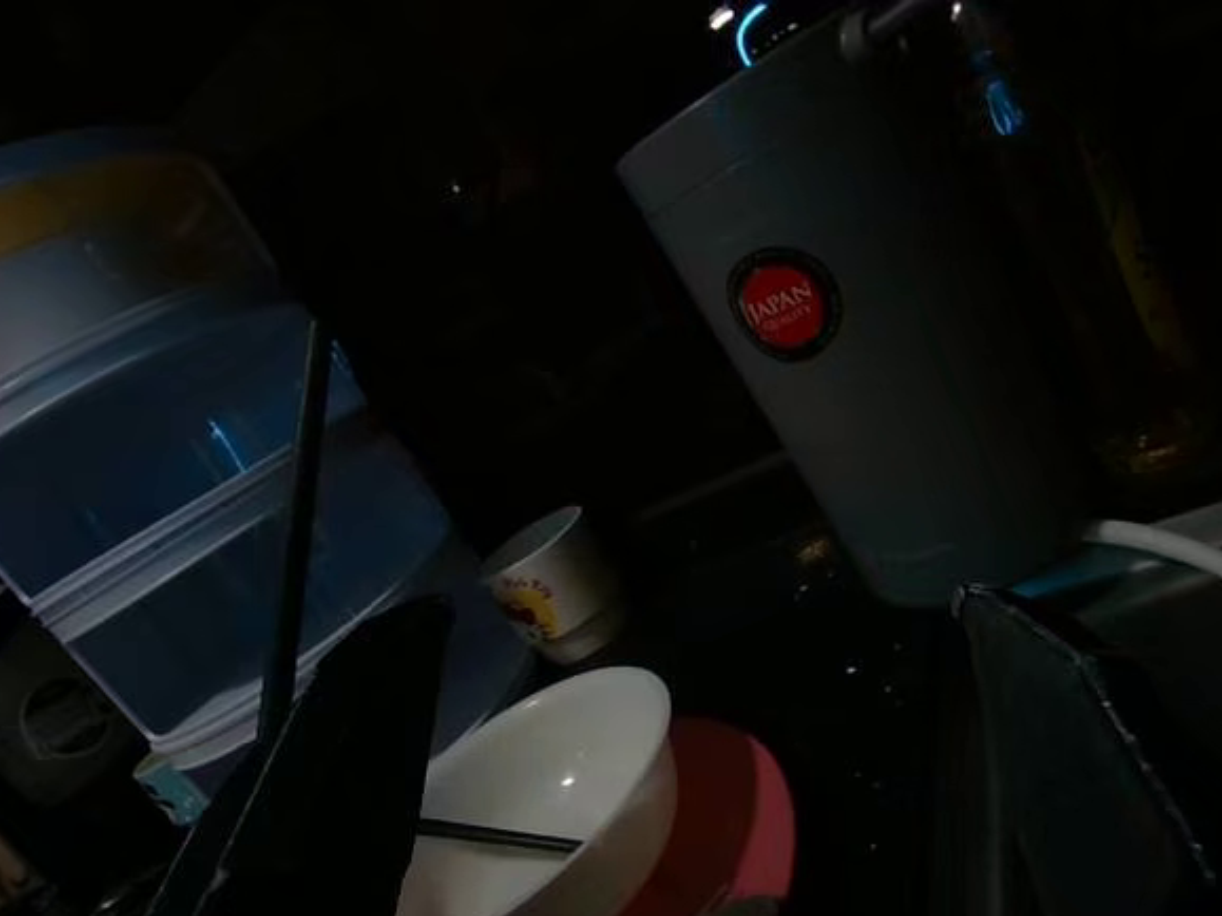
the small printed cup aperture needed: 0.07 metres
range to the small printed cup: 0.54 metres
